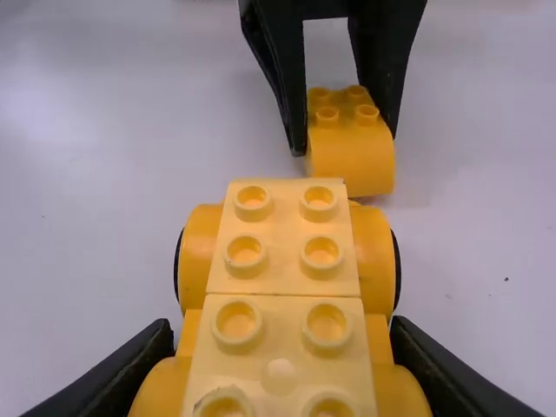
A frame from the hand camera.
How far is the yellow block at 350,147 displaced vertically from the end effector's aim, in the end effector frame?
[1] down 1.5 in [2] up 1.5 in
[2]
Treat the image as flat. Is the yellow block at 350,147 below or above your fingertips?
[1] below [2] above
[2]
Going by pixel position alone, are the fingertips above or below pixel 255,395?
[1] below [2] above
[2]
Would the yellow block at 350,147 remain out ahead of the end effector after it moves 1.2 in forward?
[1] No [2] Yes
[2]
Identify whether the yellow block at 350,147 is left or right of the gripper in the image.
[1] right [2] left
[1]
